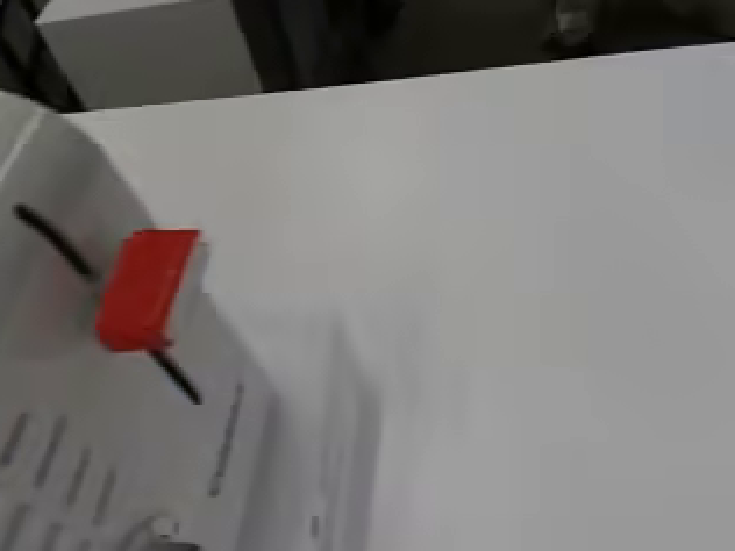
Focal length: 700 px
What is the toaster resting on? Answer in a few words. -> A white tabletop.
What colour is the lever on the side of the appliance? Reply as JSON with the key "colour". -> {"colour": "red"}
between the red lever near (143, 284) and the point at (3, 38) which is further from camera
Answer in JSON. -> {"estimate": "point at (3, 38)"}
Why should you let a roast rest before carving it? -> Resting helps the meat hold on to its juices, so it stays moist when you cut it.
Is the camera more than 90 centimeters away from the point at (298, 384)? Answer in JSON. -> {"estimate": false}
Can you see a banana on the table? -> No, there isn't one.
